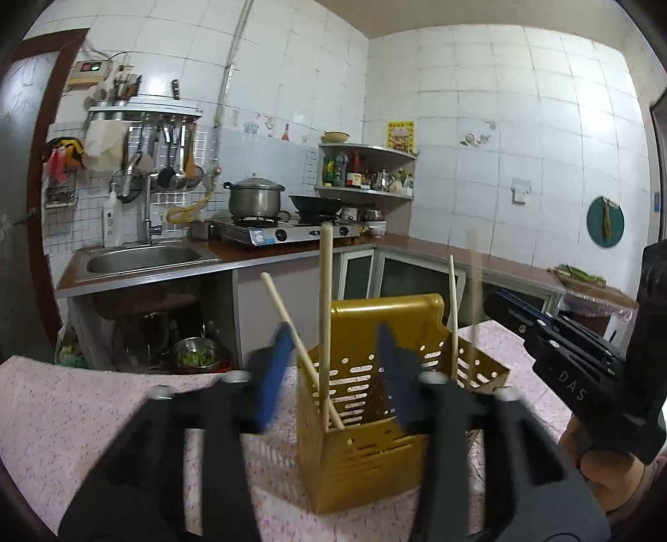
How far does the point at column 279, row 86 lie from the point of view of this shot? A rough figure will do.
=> approx. 53 inches
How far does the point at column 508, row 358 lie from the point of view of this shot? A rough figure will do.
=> approx. 14 inches
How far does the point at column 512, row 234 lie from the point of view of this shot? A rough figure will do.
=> approx. 57 inches
